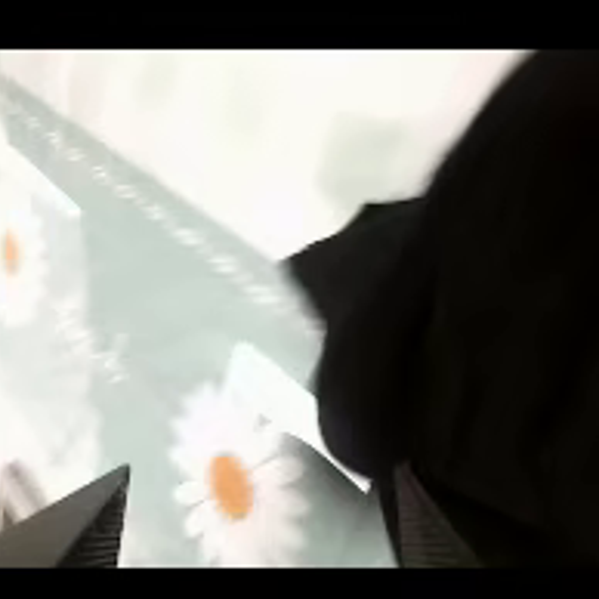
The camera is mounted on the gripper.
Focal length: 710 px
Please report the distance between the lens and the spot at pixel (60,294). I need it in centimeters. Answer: The depth is 55.8 cm.
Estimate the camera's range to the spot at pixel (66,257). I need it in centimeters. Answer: Depth: 54.5 cm.
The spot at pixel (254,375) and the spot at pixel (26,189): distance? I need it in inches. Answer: The distance is about 13.0 in.
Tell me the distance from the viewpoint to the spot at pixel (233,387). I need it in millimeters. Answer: About 393 mm.
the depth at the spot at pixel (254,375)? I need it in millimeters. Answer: Roughly 377 mm from the viewpoint.
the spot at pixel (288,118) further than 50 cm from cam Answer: no
